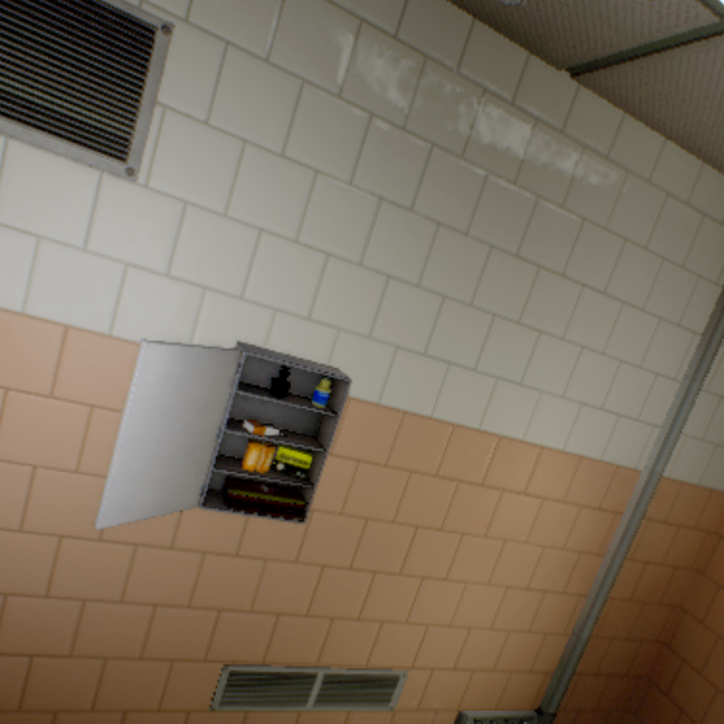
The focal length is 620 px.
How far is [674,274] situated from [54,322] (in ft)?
8.45

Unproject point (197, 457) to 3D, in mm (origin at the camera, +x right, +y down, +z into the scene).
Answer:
(-545, 330, 2114)

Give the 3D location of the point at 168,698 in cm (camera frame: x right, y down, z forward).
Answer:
(-80, 141, 254)

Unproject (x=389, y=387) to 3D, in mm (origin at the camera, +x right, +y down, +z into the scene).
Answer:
(123, 115, 2522)

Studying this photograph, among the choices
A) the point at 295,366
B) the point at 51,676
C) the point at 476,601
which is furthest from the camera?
the point at 476,601

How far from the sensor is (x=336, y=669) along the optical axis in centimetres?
275

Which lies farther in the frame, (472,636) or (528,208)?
(472,636)

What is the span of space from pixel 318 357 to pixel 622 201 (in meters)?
1.48

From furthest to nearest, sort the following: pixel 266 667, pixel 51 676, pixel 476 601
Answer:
pixel 476 601 → pixel 266 667 → pixel 51 676

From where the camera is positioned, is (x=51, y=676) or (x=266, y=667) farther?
(x=266, y=667)

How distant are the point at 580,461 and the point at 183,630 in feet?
6.41

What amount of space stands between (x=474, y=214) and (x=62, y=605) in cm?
215

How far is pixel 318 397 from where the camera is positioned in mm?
2304

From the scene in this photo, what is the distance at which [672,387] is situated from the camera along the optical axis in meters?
3.00

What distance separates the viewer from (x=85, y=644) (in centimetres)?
238

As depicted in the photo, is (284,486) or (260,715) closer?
(284,486)

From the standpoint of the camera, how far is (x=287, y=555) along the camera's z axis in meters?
2.56

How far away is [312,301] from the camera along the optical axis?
2351mm

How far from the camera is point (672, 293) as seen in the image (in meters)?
2.86

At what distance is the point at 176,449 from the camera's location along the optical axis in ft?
6.63

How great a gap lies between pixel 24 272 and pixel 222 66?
893 mm

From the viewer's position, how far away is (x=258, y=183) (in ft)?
7.24

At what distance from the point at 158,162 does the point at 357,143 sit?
2.17ft
